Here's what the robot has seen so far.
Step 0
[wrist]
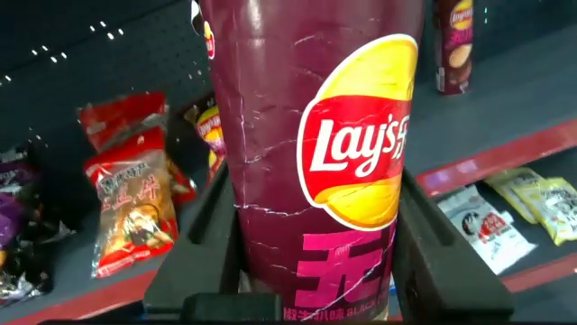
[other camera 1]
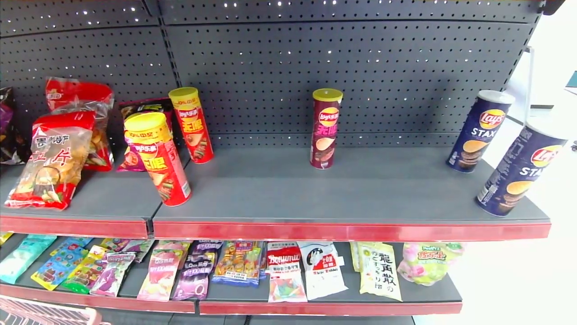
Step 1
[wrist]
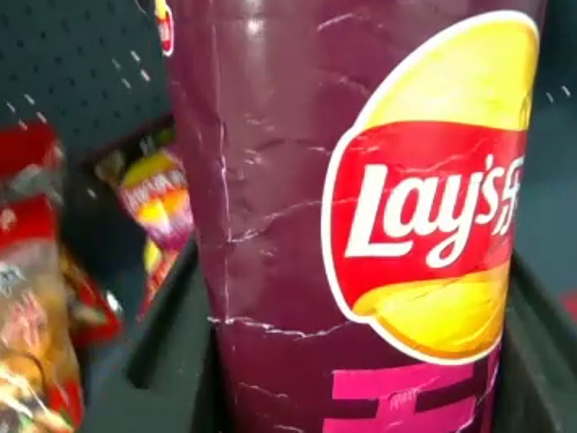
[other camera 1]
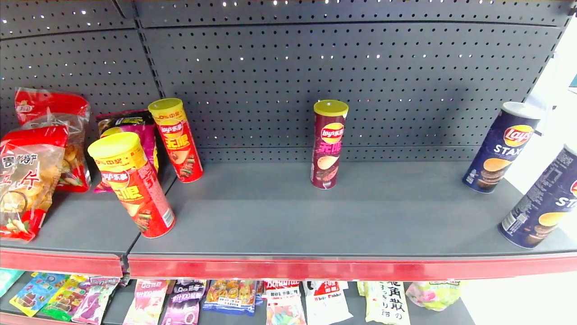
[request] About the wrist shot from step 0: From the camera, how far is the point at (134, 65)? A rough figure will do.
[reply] 60 centimetres from the camera.
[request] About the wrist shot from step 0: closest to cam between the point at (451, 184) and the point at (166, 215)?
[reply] Looks like the point at (451, 184).
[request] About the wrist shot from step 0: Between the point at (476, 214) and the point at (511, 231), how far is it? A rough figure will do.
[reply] Looks like 8 centimetres.
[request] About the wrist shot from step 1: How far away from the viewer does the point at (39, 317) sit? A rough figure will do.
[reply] Roughly 48 centimetres.
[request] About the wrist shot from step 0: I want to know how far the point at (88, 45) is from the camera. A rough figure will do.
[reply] The camera is 57 centimetres from the point at (88, 45).
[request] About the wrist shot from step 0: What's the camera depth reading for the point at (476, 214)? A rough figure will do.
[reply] 77 centimetres or so.
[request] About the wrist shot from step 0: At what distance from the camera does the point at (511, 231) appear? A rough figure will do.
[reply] The point at (511, 231) sits about 73 centimetres away.
